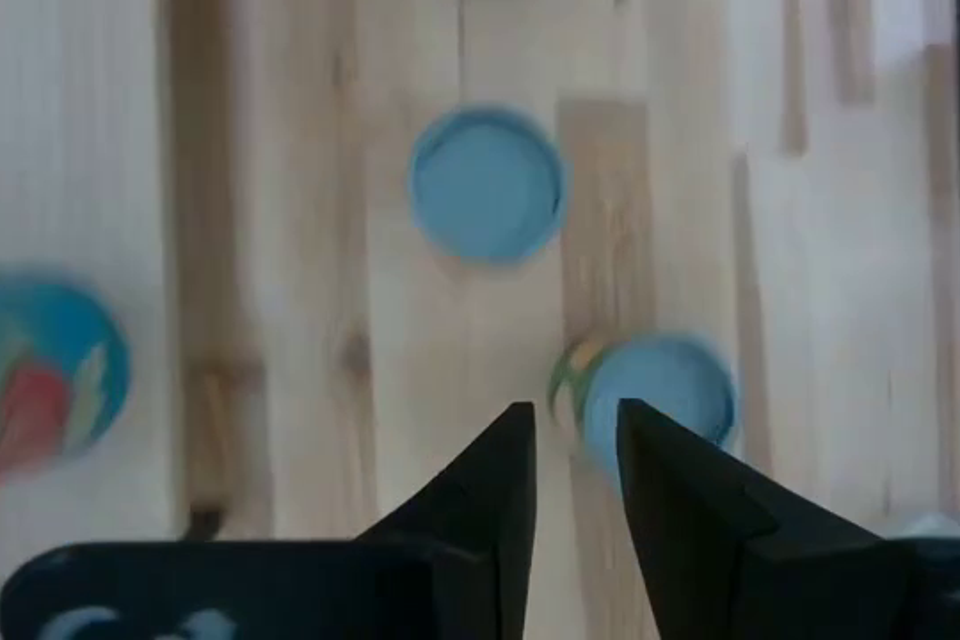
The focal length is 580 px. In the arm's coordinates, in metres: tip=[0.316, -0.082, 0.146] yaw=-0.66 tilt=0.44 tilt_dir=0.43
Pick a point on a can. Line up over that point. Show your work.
Can: at (38, 347)
Going straight down, the gripper lands at: (473, 381)
Error right in the picture: about -0.128 m
Error up in the picture: about 0.015 m
Picture right, in the arm's axes = (cos(yaw), sin(yaw)) = (cos(-0.66), sin(-0.66)) = (0.790, -0.613)
Picture up, in the arm's axes = (-sin(yaw), cos(yaw)) = (0.613, 0.790)
Move = error right * picture right + error up * picture up = -0.128 * (0.790, -0.613) + 0.015 * (0.613, 0.790) = (-0.092, 0.090) m
Goal = tip + move = (0.316, -0.082) + (-0.092, 0.090) = (0.224, 0.008) m
Distance to move = sqrt((-0.092)^2 + 0.090^2) = 0.129 m
Lined up before moving (within 0.02 m)? 0.129 >= 0.02, so no
